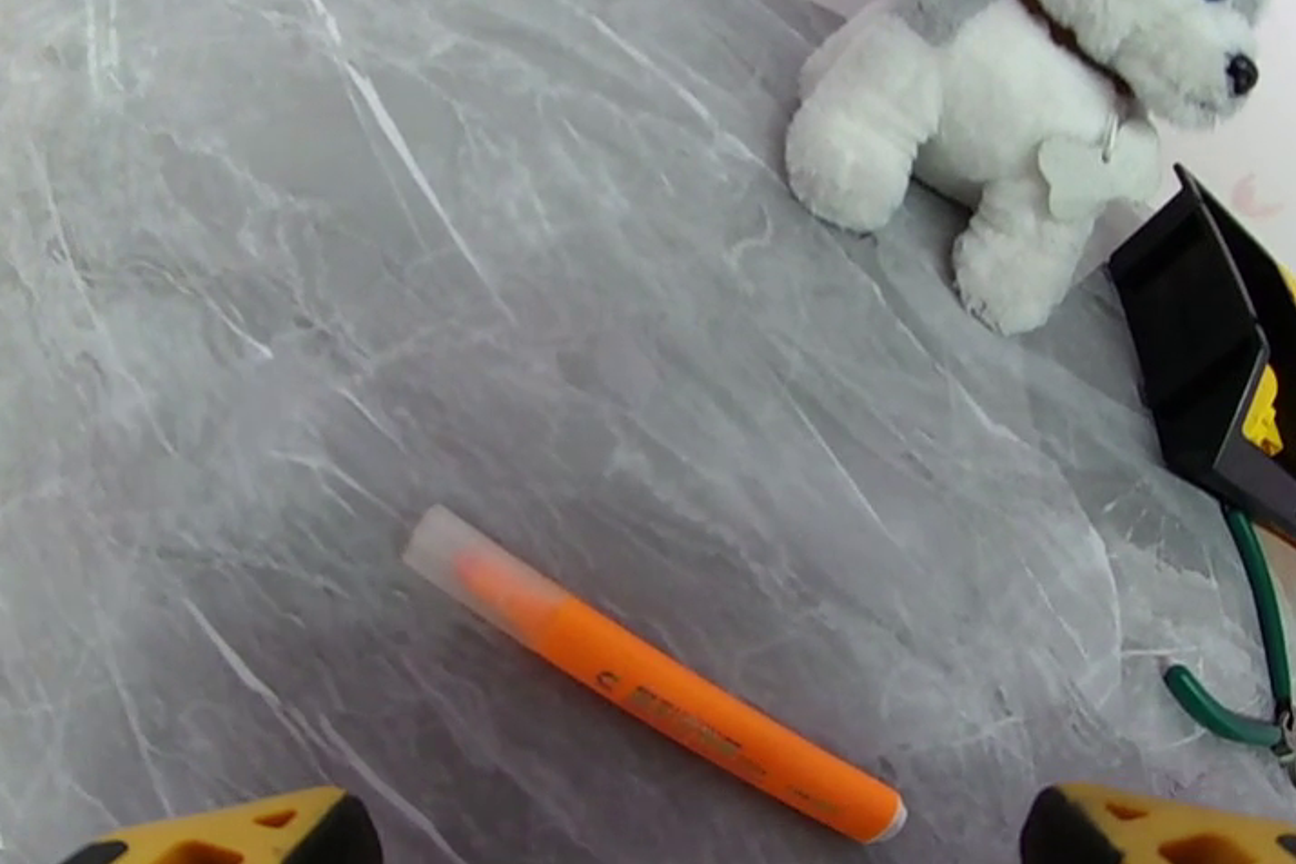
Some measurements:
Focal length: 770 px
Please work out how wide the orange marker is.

1.5 cm

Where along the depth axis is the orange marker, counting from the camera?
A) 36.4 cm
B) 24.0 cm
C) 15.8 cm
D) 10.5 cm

C

